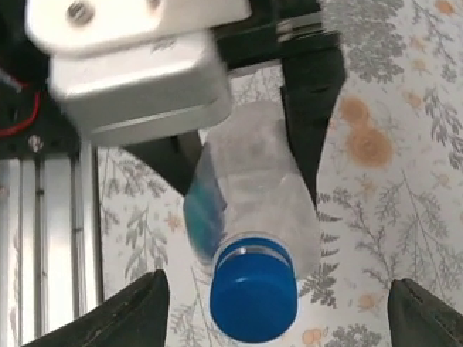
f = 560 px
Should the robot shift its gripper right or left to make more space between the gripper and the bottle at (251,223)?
right
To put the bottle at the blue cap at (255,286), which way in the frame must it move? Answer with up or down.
down
